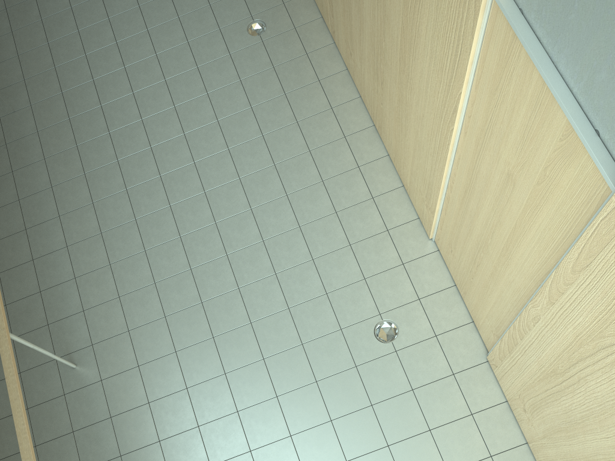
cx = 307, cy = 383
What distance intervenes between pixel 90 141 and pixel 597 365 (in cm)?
459

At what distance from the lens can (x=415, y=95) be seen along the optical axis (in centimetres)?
322

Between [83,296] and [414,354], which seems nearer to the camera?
[414,354]

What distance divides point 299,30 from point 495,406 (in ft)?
12.6

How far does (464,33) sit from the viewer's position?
2373mm

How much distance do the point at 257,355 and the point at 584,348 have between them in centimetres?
233

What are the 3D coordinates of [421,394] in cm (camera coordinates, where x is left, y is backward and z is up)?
(-85, -377, -8)

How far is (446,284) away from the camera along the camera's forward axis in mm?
3949

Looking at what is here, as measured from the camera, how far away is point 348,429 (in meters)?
3.77

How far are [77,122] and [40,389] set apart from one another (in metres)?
2.55

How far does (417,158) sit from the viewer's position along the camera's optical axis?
3.63 metres

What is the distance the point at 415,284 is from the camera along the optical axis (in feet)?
13.0

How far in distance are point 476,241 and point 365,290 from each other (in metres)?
1.02

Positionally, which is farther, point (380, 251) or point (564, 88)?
point (380, 251)

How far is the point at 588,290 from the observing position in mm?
2170

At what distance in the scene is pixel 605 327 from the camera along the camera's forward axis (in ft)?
7.04

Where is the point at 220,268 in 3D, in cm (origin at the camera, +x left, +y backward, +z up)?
(72, -421, 95)

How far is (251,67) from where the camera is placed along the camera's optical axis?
466 centimetres

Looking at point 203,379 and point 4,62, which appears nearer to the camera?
point 203,379

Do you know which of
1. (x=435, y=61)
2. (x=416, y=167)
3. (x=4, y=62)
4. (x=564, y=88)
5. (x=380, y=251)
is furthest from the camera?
(x=4, y=62)

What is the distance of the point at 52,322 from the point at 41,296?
271mm

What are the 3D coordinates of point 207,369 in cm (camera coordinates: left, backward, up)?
(79, -402, 11)

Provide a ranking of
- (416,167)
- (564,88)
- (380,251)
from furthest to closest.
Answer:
(380,251) > (416,167) > (564,88)
